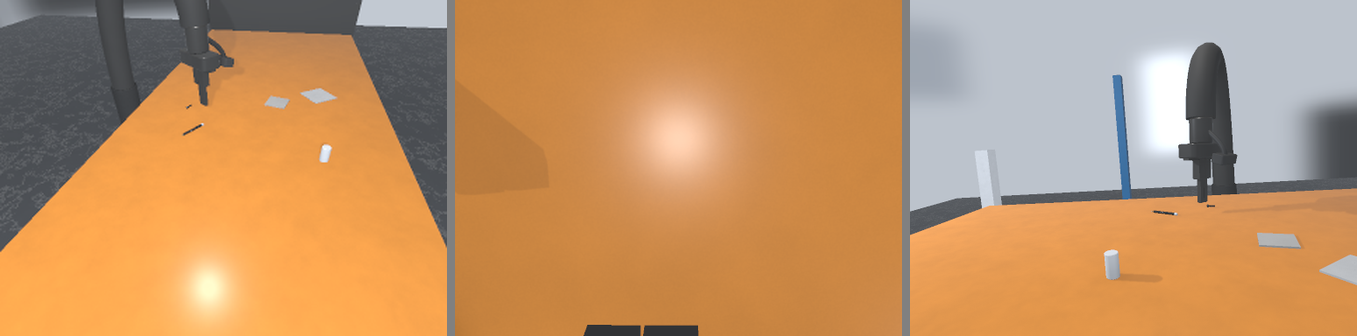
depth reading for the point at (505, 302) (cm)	14.3
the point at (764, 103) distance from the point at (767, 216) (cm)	3.7
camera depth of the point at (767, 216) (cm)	14.2
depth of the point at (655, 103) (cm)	13.2
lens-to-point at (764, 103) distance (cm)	13.4
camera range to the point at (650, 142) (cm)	13.4
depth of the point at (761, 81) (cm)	13.2
